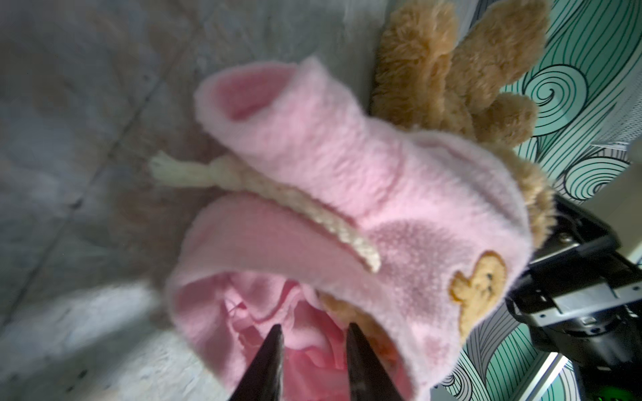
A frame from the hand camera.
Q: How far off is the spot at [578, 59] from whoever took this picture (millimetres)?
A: Roughly 463 millimetres.
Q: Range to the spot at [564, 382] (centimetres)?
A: Somewhere near 53.4 centimetres.
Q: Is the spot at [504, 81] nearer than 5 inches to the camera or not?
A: No
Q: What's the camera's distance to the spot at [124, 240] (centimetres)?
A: I'd estimate 6.1 centimetres.
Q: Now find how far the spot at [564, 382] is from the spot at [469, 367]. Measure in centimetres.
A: That's roughly 19.3 centimetres.
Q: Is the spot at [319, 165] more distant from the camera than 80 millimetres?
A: No
